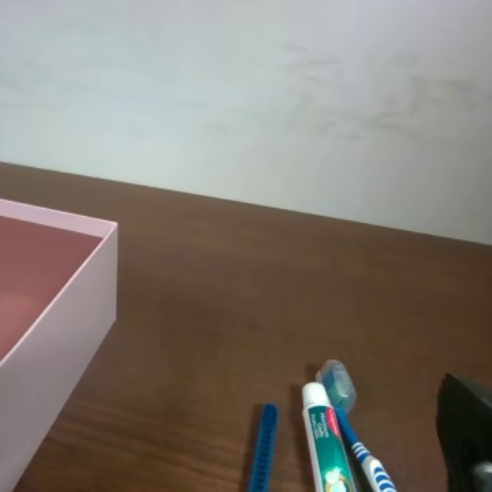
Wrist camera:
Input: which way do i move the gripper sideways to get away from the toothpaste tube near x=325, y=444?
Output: left
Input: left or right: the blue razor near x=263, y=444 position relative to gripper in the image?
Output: right
